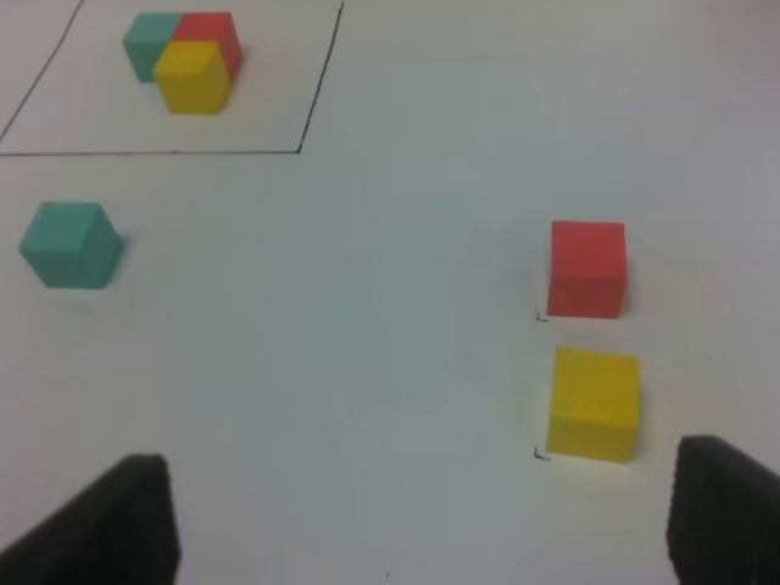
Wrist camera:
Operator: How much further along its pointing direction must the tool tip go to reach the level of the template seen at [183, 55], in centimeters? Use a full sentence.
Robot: Looking down the gripper's axis, the fingertips are behind the template seen at [183, 55] by 42.2 cm.
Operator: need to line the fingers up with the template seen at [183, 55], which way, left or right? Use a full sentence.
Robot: The side of the gripper that the template seen at [183, 55] is on is the left.
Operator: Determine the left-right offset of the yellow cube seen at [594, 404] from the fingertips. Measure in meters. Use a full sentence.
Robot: Measured left/right from the fingertips, the yellow cube seen at [594, 404] sits 0.087 m to the right.
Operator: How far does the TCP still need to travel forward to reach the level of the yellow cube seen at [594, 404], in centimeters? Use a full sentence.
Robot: Looking down the gripper's axis, the fingertips are behind the yellow cube seen at [594, 404] by 18.2 cm.
